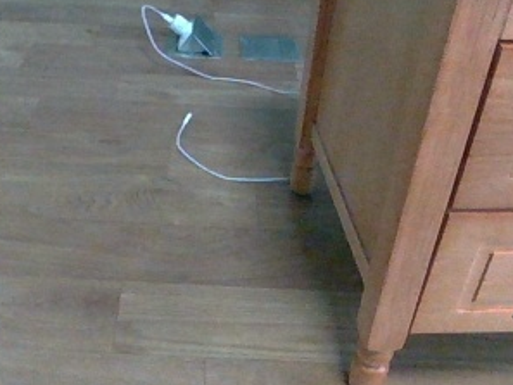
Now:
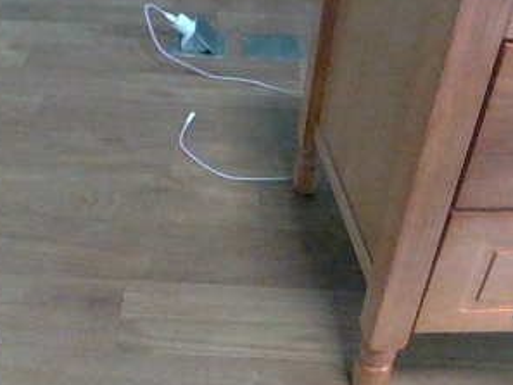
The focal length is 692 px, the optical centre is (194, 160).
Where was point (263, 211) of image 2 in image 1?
[260, 212]
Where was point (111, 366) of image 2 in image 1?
[108, 368]
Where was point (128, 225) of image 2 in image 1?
[125, 226]
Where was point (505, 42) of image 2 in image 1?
[500, 42]
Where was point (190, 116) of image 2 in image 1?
[187, 117]
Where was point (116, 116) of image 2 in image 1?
[113, 117]
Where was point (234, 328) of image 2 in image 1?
[231, 329]
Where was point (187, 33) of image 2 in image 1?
[184, 34]
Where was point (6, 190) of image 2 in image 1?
[2, 191]
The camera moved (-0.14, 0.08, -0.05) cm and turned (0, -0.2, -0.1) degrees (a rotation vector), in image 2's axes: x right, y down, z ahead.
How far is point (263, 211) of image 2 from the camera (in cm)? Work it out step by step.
Same point in image 1: (260, 212)
Lens distortion: small
Without the rotation = (260, 212) rotated by (0, 0.2, 0.1) degrees = (262, 212)
Shift in x = 262 - 263 = -1 px, too small to triangulate
Depth by eye: about 99.2 cm
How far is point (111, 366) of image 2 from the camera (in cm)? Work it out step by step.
Same point in image 1: (108, 368)
Lens distortion: small
Without the rotation = (108, 368) rotated by (0, 0.2, 0.1) degrees = (110, 368)
Shift in y = 368 - 366 = 2 px, too small to triangulate
Depth by eye: about 75.3 cm
